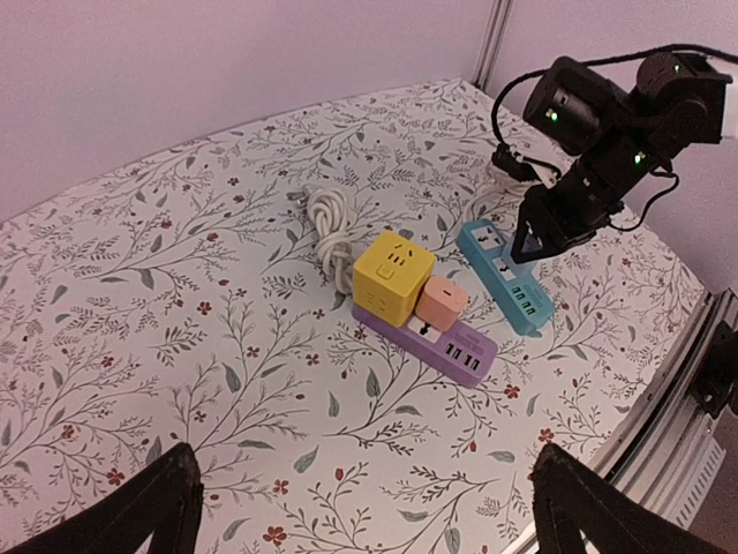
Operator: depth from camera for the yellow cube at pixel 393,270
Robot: 0.356 metres
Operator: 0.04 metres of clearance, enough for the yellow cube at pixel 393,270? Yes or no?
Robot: no
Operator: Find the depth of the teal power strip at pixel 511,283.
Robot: 0.445 metres
